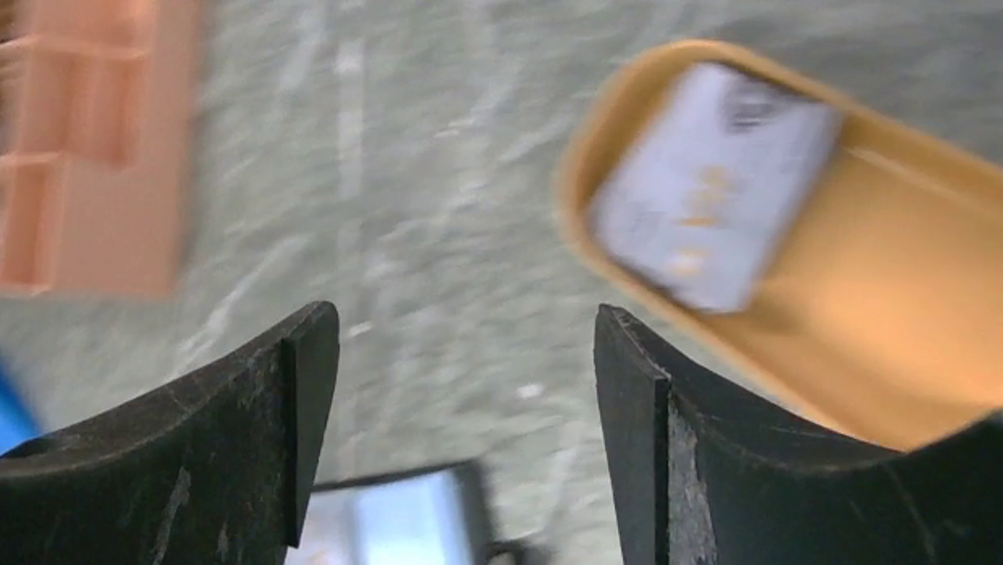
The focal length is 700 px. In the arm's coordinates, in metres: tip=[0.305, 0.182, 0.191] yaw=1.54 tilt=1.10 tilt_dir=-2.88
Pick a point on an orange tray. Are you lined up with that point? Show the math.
Orange tray: pixel (943, 308)
Spot straight below the gripper: (691, 334)
Offset right in the picture ≈ 0.096 m
Offset up in the picture ≈ 0.008 m
Picture right, in the arm's axes = (cos(yaw), sin(yaw)) = (cos(1.54), sin(1.54)) = (0.031, 1.000)
Picture up, in the arm's axes = (-sin(yaw), cos(yaw)) = (-1.000, 0.031)
Move = offset right × picture right + offset up × picture up = 0.096 × (0.031, 1.000) + 0.008 × (-1.000, 0.031) = (-0.005, 0.096) m
Goal = tip + move = (0.305, 0.182) + (-0.005, 0.096) = (0.300, 0.278) m
Length of the move = √((-0.005)² + 0.096²) = 0.096 m
Lined up (within 0.02 m)? 0.096 ≥ 0.02, so no
